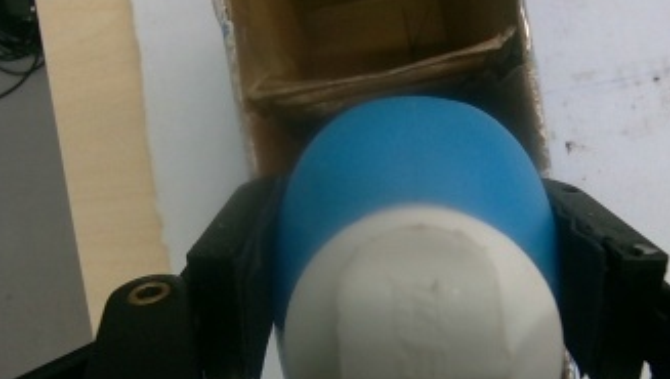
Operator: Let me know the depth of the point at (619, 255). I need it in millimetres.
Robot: 72 millimetres.
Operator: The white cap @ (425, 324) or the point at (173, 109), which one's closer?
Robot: The white cap @ (425, 324).
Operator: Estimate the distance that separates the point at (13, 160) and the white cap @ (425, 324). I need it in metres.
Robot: 1.321 metres.
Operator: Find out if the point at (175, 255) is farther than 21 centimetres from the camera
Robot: Yes.
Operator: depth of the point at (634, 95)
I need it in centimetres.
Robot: 29.6 centimetres.
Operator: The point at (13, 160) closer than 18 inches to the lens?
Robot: No.
